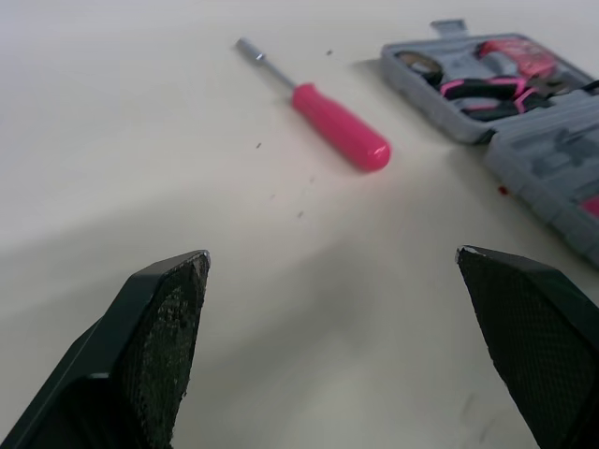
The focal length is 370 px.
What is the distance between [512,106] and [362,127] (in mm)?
141

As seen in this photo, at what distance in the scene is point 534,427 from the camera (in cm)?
7.1

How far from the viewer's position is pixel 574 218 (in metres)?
0.205

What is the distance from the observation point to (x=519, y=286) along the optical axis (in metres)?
0.075

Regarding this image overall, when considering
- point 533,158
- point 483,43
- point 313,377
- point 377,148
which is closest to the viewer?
point 313,377

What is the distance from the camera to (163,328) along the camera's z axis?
6.9cm

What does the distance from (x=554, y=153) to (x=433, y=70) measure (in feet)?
0.365

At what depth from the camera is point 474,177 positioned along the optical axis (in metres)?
0.247

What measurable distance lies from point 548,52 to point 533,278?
0.388m

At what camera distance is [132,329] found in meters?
0.060

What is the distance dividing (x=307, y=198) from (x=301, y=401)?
10.9 centimetres

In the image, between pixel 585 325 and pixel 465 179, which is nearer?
pixel 585 325

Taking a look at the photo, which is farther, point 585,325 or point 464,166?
point 464,166

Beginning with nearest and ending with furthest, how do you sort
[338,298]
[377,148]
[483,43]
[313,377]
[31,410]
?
[31,410] → [313,377] → [338,298] → [377,148] → [483,43]

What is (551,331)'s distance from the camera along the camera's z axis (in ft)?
0.216

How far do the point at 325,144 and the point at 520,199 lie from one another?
0.131 metres

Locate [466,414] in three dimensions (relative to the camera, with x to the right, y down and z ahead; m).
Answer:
(0.064, 0.075, 0.145)

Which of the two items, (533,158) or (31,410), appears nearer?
(31,410)

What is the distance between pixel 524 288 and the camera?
2.90 inches

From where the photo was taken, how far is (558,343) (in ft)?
0.211

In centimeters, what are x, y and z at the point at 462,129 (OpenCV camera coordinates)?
(11.2, -6.7, 25.9)

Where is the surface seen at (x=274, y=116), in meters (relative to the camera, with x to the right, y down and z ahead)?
(-0.020, -0.075, 0.256)
